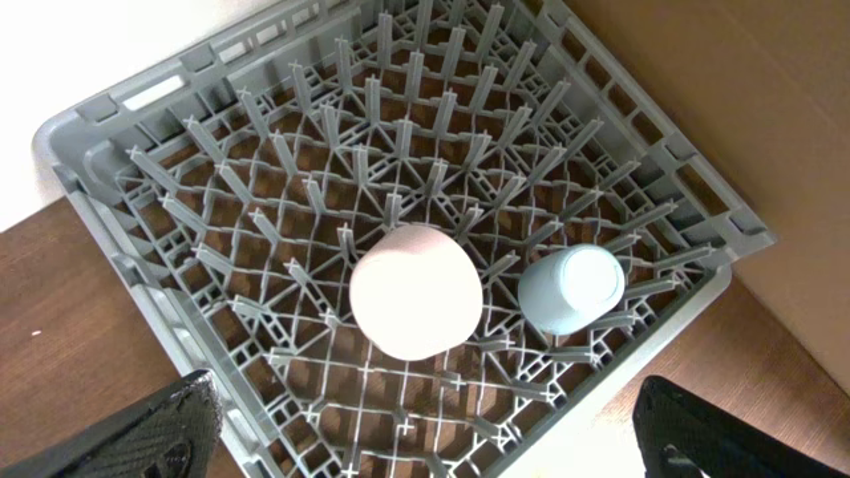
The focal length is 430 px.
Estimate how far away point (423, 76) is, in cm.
50.9
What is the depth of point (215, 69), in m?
0.424
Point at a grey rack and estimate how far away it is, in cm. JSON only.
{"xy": [359, 117], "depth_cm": 48.7}
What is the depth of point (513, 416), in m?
0.427
